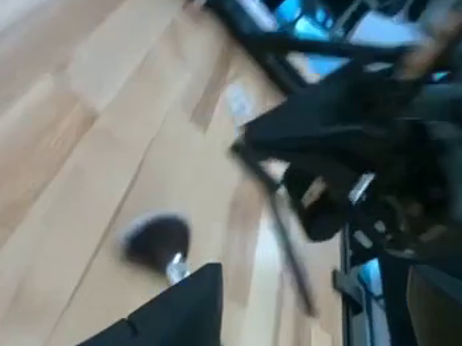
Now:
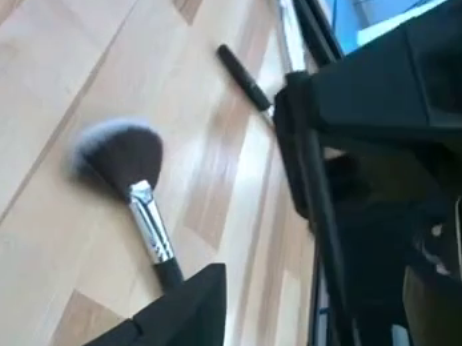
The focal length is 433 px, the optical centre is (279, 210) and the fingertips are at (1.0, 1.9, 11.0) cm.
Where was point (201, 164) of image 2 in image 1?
[225, 241]
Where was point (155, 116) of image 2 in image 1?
[182, 205]
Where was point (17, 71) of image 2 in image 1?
[81, 186]
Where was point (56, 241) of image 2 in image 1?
[114, 305]
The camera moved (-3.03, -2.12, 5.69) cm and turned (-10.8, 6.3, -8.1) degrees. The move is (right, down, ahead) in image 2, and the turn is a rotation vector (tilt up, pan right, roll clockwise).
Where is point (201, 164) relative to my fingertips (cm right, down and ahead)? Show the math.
In image 1: (225, 241)
Lens distortion: small
Corrected for the turn = (225, 241) rotated by (10.8, -6.3, 8.1) degrees = (177, 147)
Disparity in x = 177 - 201 = -24 px
Pixels from centre = 177 - 279 = -102 px
Depth = (focal length * move right - pixels from centre * move ahead) / disparity = (433 * (-3.03) - (-102) * 5.69) / (-24) = (-1311.99 - (-580.38)) / (-24) = -731.61 / (-24) = 30.5 cm
Right of the camera = (x - centre x) * depth / focal length = (201 - 279) * 30.5 / 433 = -5.5 cm
Down from the camera = (y - centre y) * depth / focal length = (164 - 210) * 30.5 / 433 = -3.2 cm
From the fingertips = (right, down, depth) - fingertips = (-5.5, -3.2, 30.5) - (1.0, 1.9, 11.0) = (-6.5, -5.1, 19.5) cm
Would the fingertips close on that exact spot? no
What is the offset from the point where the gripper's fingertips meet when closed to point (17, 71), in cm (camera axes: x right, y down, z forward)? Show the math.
In image 1: (81, 186)
Lens distortion: small
Corrected for the turn = (81, 186) rotated by (10.8, -6.3, 8.1) degrees = (24, 64)
Disparity in x = 24 - 17 = 7 px, too small to triangulate
Estimated depth ≈ 19.9 cm
Right of the camera ≈ -12.2 cm
Down from the camera ≈ -6.5 cm
From the fingertips = (right, down, depth) - fingertips = (-12.2, -6.5, 19.9) - (1.0, 1.9, 11.0) = (-13.2, -8.4, 8.9) cm
Would the fingertips close on that exact spot? no
